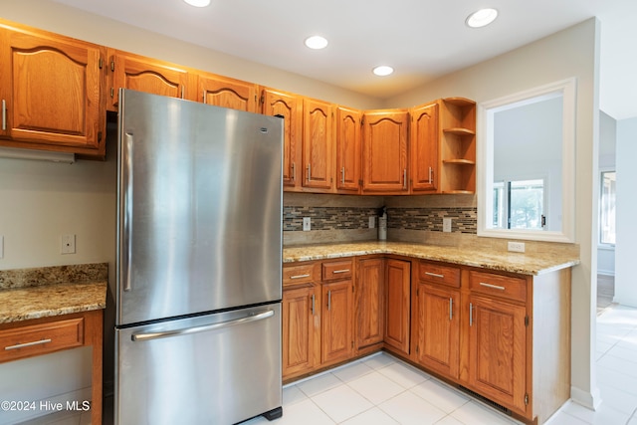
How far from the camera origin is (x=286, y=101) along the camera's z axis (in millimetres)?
2463

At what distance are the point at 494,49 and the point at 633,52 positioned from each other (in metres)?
1.13

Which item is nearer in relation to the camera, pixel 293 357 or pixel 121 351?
pixel 121 351

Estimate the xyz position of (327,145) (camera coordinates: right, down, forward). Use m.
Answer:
(0.08, -0.58, 2.69)

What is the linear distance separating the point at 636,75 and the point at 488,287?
2.70 m

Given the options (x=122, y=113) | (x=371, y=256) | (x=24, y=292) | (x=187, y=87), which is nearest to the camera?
(x=122, y=113)

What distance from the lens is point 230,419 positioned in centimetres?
171

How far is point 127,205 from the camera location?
4.67ft

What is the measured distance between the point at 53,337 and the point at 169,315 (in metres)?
0.47

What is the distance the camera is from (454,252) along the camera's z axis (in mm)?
2422

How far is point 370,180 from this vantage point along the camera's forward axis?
9.47 feet

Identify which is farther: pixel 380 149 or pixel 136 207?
pixel 380 149

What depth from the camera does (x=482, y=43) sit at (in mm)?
2291

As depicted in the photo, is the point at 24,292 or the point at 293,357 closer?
the point at 24,292

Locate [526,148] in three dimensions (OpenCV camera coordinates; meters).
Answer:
(3.62, -1.11, 5.37)

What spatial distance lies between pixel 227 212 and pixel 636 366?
341 centimetres

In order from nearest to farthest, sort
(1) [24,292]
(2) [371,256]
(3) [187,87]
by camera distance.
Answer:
(1) [24,292] < (3) [187,87] < (2) [371,256]

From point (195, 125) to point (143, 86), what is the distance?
64 cm

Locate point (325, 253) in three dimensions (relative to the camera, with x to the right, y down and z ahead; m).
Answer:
(0.06, 0.31, 2.31)

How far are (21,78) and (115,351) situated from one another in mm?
1444

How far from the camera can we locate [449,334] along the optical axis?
2145mm

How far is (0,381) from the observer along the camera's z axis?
1.76m

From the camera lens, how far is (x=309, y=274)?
2209mm
